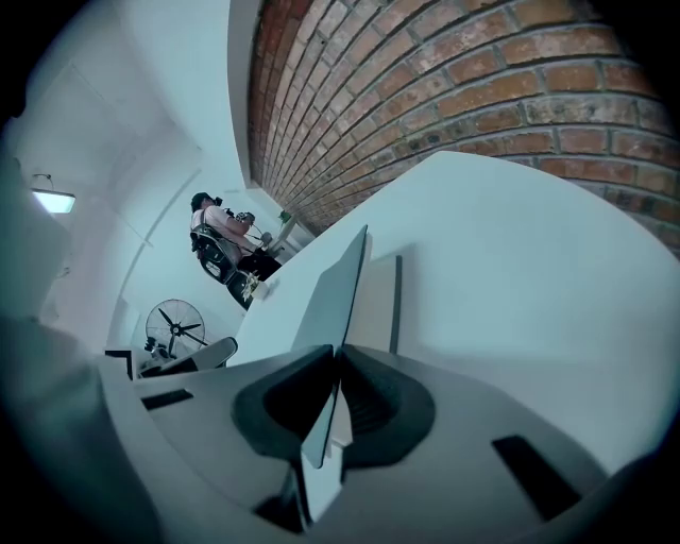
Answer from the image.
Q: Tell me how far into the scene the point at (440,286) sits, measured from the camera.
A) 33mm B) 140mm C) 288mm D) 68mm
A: B
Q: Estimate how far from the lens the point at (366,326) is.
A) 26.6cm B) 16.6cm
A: B
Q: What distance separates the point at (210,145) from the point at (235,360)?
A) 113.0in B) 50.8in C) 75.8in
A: C
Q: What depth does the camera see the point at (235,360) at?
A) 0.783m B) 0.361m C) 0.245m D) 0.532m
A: B
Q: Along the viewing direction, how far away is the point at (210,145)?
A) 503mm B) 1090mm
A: B
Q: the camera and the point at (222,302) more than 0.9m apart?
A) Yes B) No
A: A
